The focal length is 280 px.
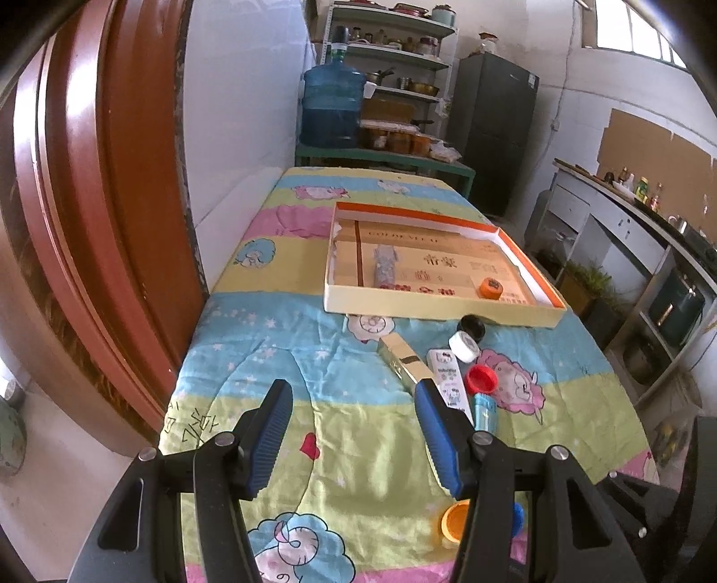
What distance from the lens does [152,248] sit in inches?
6.22

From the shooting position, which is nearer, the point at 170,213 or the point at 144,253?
the point at 144,253

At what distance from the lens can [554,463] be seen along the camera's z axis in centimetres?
5.6

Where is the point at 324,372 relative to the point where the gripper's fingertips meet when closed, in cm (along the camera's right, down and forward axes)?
(-2.4, 1.2, 8.3)

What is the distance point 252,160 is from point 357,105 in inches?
33.03

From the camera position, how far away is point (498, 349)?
0.25 meters

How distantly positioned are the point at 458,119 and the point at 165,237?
7.703 feet

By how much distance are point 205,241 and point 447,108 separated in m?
2.25

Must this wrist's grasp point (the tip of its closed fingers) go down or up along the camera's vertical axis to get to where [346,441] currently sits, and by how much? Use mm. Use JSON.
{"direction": "down", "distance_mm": 52}

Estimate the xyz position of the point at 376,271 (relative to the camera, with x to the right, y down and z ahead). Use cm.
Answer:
(2.2, -4.5, 29.6)

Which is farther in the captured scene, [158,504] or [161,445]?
[161,445]

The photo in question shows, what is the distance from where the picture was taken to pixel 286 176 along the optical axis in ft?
2.11

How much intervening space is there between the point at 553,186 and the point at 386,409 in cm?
168.5

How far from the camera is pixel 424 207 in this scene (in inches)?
21.16

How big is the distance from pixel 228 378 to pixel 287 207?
0.35 meters

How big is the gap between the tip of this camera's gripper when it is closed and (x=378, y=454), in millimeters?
73

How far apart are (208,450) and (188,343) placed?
0.19 m

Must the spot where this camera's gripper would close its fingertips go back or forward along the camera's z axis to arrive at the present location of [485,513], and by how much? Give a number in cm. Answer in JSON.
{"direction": "back", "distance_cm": 8.5}

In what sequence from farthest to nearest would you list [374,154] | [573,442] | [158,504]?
[374,154] > [573,442] > [158,504]

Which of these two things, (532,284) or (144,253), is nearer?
(144,253)

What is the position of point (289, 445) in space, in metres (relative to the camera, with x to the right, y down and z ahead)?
(-0.044, 0.088, 0.164)

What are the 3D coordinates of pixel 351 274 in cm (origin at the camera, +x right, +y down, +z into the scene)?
(-0.5, -4.5, 31.4)

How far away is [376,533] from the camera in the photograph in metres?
0.13

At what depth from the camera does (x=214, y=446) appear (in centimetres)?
6.8

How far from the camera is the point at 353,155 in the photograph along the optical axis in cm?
100.2

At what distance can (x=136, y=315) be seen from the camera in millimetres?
164

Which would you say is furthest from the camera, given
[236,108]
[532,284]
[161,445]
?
[532,284]
